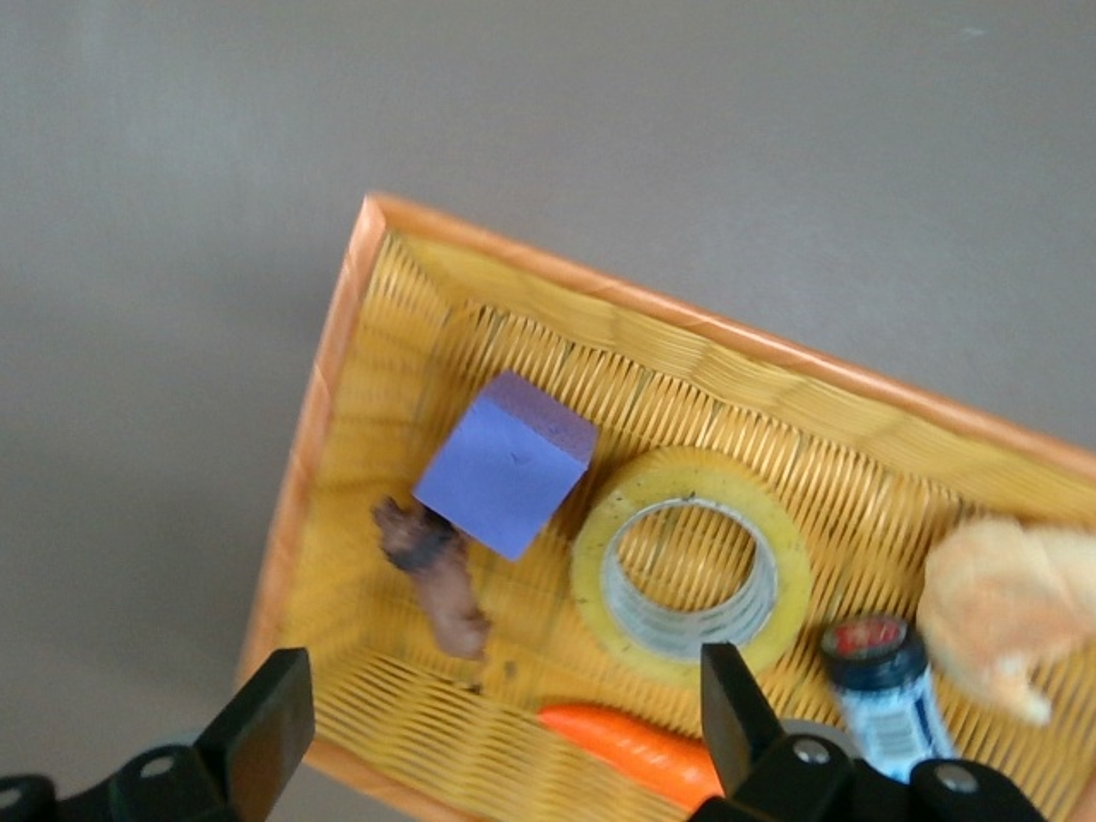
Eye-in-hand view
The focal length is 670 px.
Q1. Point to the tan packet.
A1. not in this picture

